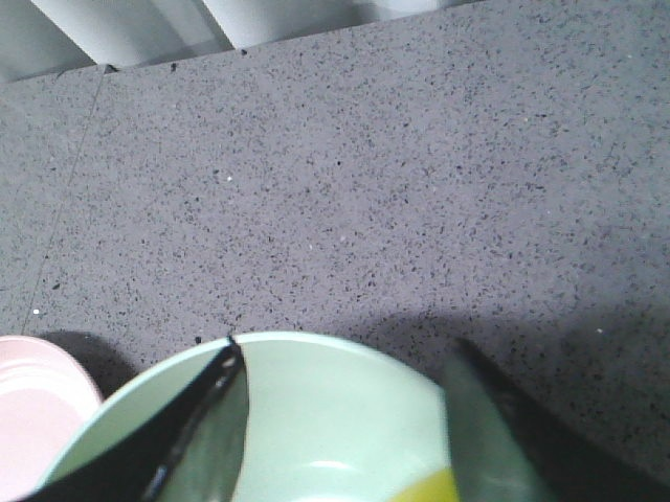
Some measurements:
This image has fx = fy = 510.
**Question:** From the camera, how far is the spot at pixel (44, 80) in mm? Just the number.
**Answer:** 480

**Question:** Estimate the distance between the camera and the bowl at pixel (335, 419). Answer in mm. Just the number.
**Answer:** 225

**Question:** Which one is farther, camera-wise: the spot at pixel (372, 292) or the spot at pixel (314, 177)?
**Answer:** spot at pixel (314, 177)

